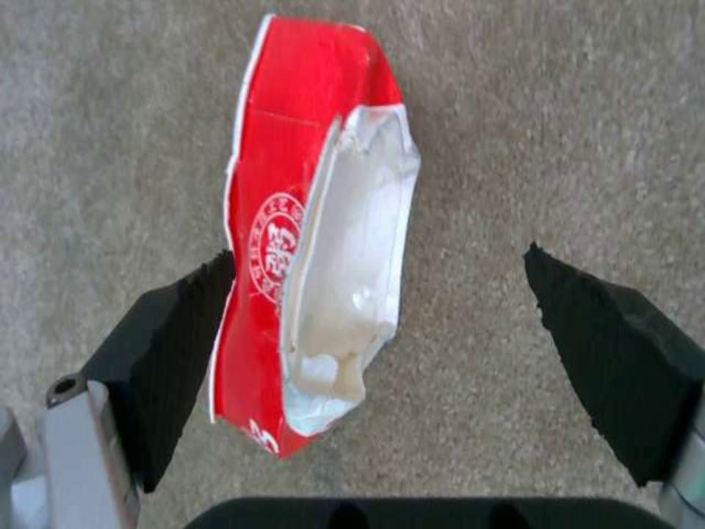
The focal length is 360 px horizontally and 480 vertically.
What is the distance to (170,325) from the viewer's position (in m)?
0.085

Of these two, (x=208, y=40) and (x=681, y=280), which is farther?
(x=208, y=40)

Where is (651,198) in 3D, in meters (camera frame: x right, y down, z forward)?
(0.120, -0.020, 0.143)

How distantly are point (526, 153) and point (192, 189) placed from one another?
19.2 cm

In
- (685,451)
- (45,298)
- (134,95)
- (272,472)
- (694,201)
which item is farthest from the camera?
(45,298)

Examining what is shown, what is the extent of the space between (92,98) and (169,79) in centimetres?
7.5

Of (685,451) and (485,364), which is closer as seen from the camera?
(685,451)

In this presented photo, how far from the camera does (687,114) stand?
0.138 m

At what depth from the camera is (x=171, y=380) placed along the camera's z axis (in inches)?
3.32

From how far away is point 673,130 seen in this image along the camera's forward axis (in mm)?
140

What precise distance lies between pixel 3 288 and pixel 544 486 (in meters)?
0.410

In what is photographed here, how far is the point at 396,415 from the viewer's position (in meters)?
0.183

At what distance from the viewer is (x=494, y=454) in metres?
0.167

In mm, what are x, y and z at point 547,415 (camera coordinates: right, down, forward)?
(87, 50, 159)

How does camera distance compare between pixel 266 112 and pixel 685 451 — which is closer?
pixel 685 451

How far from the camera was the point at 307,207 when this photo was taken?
0.114 metres

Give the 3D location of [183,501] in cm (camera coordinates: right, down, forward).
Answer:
(-11.1, 11.7, 23.5)

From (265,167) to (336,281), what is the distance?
0.203 feet

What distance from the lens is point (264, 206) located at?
16.6 centimetres

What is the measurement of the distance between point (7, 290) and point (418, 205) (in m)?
0.345

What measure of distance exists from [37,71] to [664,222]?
40.8 centimetres

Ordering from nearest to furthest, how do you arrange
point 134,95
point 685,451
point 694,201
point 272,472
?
point 685,451
point 694,201
point 272,472
point 134,95

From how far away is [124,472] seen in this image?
0.070 meters
